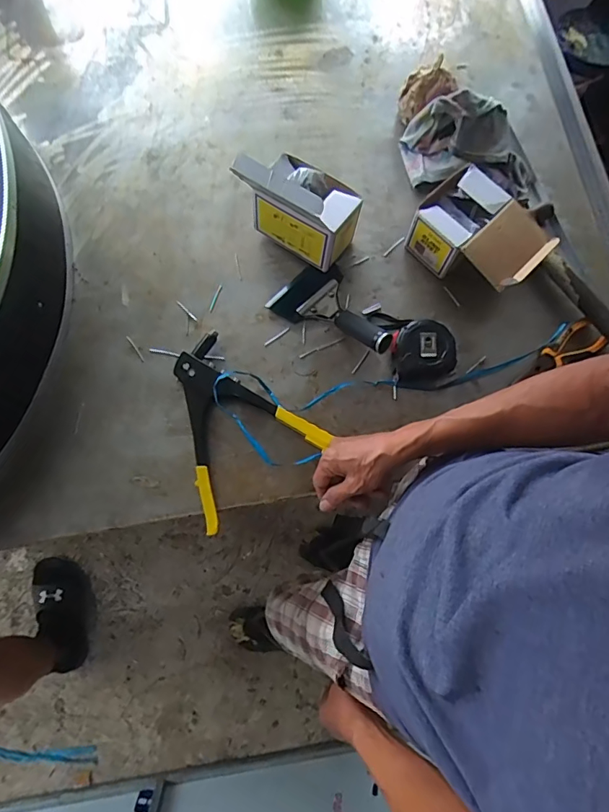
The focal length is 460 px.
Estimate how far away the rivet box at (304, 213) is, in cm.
61.3
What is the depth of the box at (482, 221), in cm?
65.1
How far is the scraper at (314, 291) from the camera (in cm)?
64.5
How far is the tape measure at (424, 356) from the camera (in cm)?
63.3
